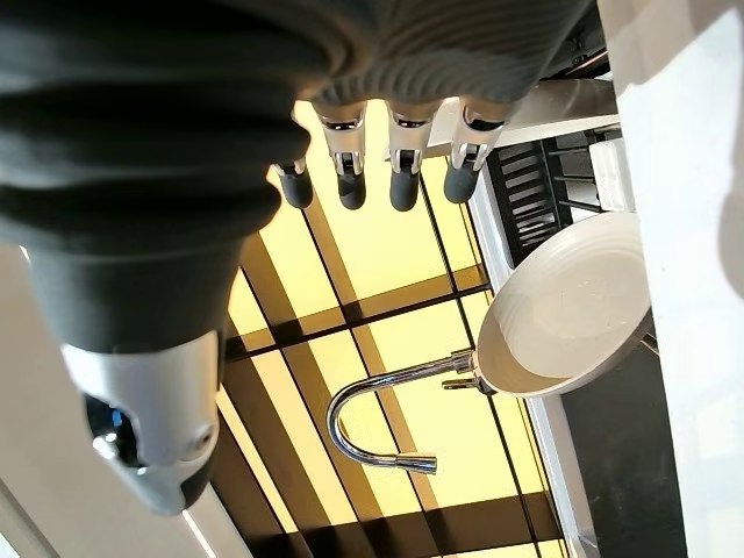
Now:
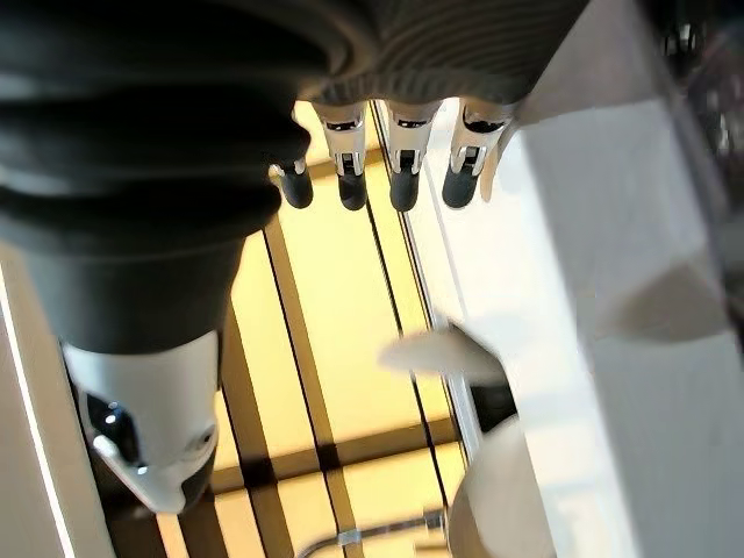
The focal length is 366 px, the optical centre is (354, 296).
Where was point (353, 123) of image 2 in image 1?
on the gripper
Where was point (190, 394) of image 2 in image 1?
on the gripper
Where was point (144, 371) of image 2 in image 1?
on the gripper
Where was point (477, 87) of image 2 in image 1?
on the gripper
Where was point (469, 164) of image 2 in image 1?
on the gripper
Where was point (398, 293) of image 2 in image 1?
hidden
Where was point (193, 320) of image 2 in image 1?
on the gripper
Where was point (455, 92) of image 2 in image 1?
on the gripper
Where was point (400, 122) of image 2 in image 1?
on the gripper
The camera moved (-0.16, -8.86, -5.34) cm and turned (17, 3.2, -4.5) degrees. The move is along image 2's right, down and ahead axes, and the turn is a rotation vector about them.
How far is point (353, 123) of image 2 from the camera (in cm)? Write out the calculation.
Match in image 1: it moves with the camera, so can't triangulate
Depth ≈ 12.8 cm
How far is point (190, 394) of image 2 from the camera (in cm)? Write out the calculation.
Match in image 1: it moves with the camera, so can't triangulate
Depth ≈ 7.1 cm
